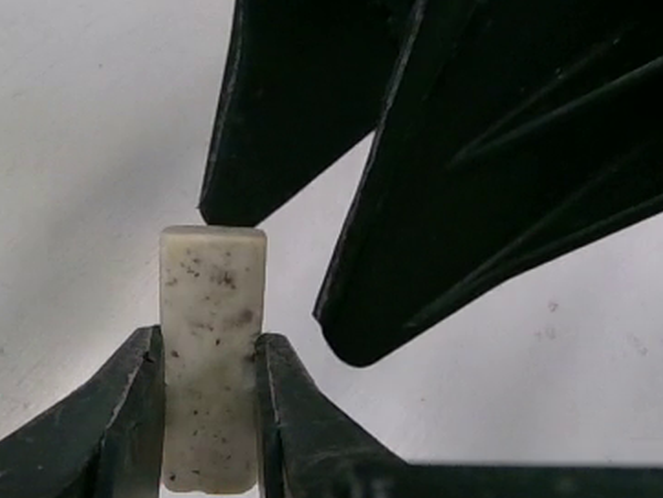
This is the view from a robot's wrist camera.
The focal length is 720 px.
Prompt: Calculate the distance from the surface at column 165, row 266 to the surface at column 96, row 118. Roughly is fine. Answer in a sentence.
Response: In the real scene, the surface at column 165, row 266 and the surface at column 96, row 118 are separated by 24 cm, point to point.

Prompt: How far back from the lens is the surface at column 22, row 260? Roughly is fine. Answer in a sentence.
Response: Seen from the camera, the surface at column 22, row 260 lies at a depth of 31 cm.

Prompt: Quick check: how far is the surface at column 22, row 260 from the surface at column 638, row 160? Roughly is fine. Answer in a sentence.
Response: distance from the surface at column 22, row 260 to the surface at column 638, row 160 is roughly 26 cm

